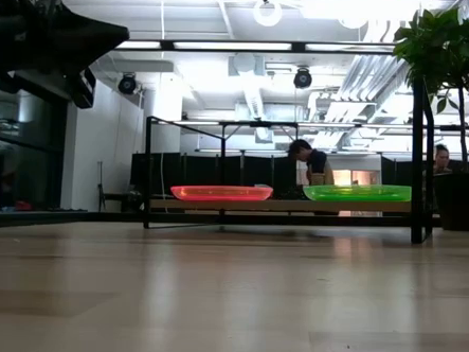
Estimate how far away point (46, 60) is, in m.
0.393
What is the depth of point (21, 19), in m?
0.364
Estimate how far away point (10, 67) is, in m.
0.384
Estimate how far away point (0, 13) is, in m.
0.380
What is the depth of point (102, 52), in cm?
39.9
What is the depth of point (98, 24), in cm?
38.8
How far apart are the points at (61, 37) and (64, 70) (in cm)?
5.5
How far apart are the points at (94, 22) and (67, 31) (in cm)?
3.2
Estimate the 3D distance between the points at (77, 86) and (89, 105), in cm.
3.0
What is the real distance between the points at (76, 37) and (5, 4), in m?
0.063
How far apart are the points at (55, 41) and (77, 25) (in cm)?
3.5
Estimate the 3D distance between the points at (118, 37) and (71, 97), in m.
0.103
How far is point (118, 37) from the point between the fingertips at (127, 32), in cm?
1.3
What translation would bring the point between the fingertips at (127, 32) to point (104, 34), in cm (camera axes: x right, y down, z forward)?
-1.8, 0.9, -1.7
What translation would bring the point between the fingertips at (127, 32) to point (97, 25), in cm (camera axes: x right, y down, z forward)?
-2.7, -0.1, -1.4
